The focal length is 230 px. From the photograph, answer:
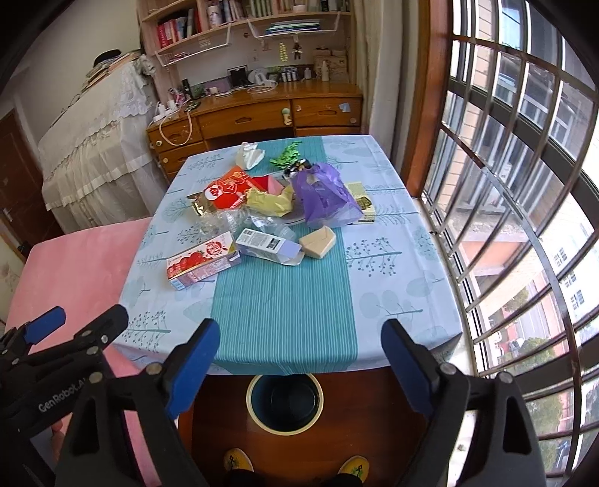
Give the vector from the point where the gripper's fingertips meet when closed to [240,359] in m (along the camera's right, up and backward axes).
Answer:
(-0.091, -0.114, -0.177)

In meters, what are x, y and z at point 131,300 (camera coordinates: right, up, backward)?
(-0.349, -0.089, -0.372)

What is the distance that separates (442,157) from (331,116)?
0.551 m

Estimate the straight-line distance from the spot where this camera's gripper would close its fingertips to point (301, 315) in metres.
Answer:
0.217

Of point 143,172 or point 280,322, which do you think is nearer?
point 280,322

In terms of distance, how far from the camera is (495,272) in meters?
0.537

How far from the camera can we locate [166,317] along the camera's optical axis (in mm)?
348

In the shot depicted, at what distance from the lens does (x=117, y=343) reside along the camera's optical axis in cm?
31.7

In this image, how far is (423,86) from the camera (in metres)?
0.566

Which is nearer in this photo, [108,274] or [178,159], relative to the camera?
[108,274]

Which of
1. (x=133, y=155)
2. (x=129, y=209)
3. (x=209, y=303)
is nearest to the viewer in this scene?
(x=209, y=303)

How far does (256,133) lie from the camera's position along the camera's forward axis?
1043mm

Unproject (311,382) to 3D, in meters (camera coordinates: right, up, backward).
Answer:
(0.034, -0.409, -0.672)

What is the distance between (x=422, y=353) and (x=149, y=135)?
1.458m

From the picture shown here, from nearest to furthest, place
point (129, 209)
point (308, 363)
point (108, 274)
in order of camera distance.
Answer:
point (308, 363), point (108, 274), point (129, 209)

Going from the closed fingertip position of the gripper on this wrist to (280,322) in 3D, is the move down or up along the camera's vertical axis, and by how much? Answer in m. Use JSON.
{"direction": "down", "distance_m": 0.061}

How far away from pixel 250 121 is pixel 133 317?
101.4cm

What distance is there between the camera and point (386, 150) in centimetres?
97.1

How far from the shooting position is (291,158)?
1.815ft

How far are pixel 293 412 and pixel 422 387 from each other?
0.886m

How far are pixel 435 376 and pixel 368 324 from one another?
0.868 ft

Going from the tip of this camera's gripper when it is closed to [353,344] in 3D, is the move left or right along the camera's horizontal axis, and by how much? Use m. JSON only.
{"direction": "right", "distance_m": 0.074}

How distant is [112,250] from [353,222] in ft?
2.753

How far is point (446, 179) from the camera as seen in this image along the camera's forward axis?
73.5 cm

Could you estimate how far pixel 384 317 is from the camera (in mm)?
325

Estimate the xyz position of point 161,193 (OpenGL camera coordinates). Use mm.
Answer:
(-938, 433, -1294)

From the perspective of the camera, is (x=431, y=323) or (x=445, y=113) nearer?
(x=431, y=323)
